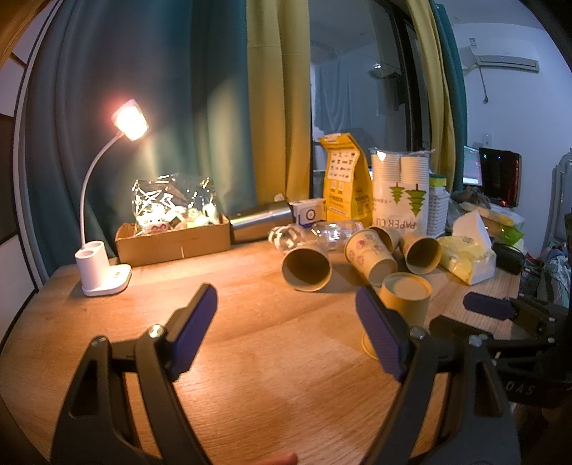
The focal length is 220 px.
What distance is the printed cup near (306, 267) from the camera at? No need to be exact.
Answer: 37 centimeters
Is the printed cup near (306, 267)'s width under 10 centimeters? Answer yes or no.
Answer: Yes
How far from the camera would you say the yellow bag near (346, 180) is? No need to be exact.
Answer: 53 centimeters
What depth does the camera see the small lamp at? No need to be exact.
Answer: 28 centimeters
